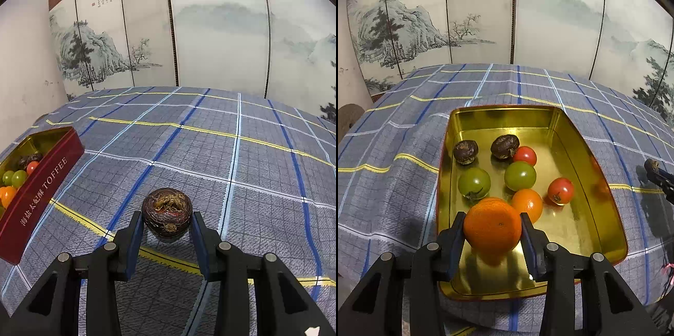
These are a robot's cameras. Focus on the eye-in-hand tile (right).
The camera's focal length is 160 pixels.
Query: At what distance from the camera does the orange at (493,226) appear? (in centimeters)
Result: 9.4 centimeters
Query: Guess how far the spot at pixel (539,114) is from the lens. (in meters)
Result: 0.249 meters
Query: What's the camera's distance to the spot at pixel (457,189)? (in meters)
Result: 0.189 meters
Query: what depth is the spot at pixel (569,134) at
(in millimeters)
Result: 224 millimeters
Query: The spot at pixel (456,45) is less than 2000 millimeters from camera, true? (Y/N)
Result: Y
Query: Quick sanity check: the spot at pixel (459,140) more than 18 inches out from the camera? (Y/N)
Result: N
